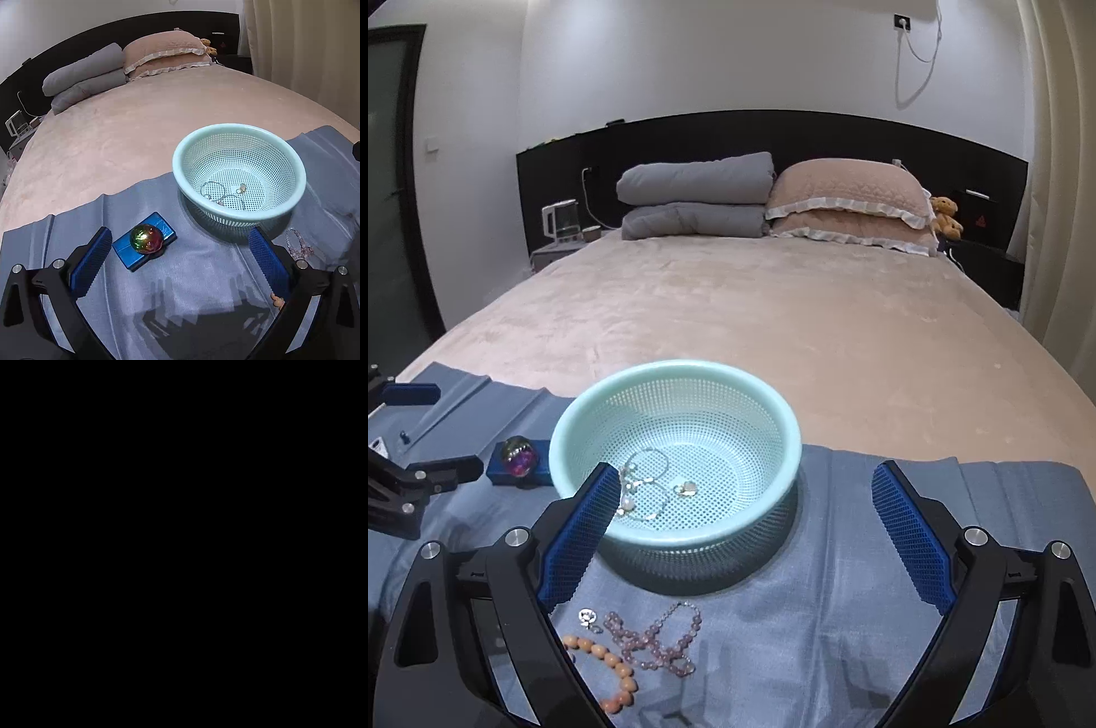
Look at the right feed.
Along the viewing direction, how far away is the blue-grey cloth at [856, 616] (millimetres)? 194 mm.
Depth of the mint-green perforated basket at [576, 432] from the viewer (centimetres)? 27.7 cm.
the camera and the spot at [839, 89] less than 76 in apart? Yes.
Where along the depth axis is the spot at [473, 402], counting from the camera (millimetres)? 412 mm.
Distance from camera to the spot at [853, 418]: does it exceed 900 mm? No.
